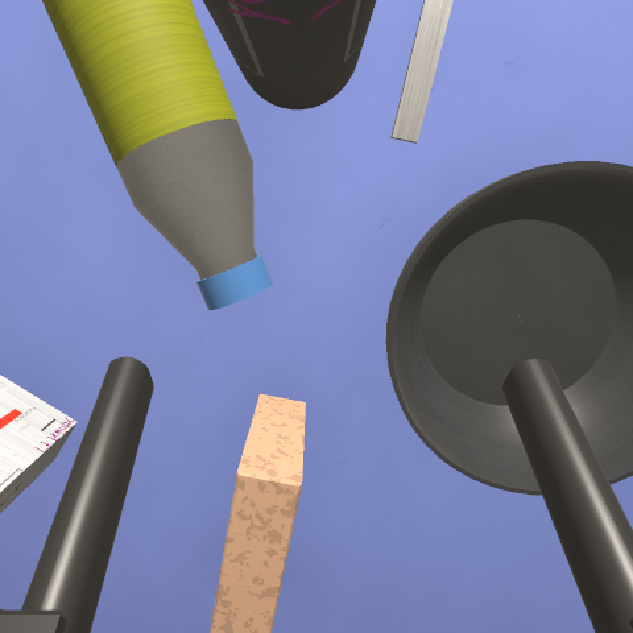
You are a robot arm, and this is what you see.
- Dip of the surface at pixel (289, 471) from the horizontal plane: 90°
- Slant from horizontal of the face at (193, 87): 42°
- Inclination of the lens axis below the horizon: 77°
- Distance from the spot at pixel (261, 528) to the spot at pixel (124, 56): 17 cm
